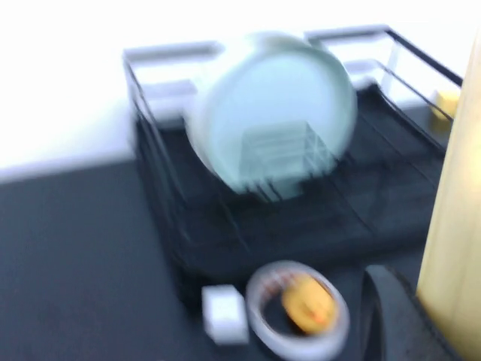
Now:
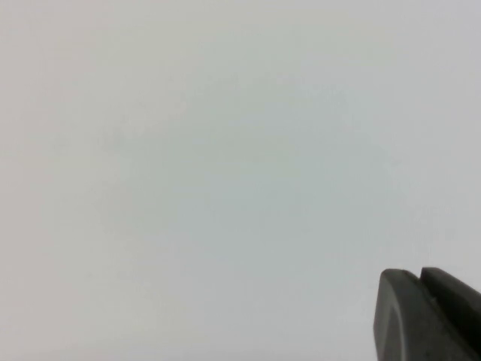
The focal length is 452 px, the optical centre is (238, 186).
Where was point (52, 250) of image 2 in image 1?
out of view
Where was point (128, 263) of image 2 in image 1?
out of view
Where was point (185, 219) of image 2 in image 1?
out of view
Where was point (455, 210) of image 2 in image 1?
out of view
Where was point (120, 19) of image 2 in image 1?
out of view
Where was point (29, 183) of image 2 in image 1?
out of view
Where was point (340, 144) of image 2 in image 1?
out of view
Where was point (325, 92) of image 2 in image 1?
out of view
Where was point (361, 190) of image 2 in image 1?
out of view
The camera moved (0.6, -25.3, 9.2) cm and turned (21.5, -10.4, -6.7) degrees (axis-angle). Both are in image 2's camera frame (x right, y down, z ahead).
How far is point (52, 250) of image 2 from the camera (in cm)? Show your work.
Same point in image 1: out of view, so can't triangulate
Depth by eye ≈ 38.8 cm
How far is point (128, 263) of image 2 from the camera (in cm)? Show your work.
Same point in image 1: out of view, so can't triangulate
Depth by eye ≈ 38.5 cm
